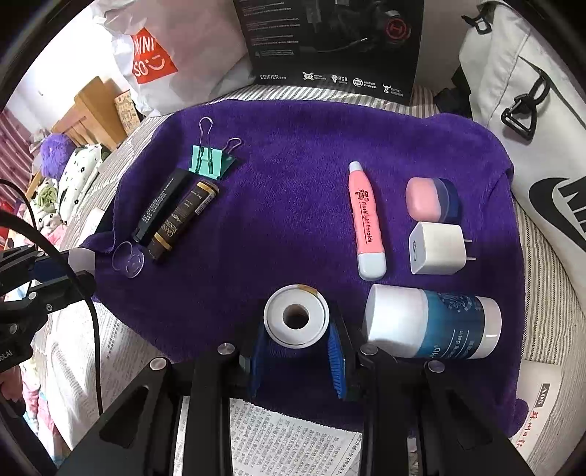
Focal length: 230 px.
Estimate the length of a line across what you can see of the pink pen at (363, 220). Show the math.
True size: about 1.6 cm
Edges: (353, 222), (378, 219)
Apparent size = sqrt((378 - 353)^2 + (222 - 219)^2) = 25 px
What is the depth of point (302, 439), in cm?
10.1
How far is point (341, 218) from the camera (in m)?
0.150
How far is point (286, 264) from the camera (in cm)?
14.3
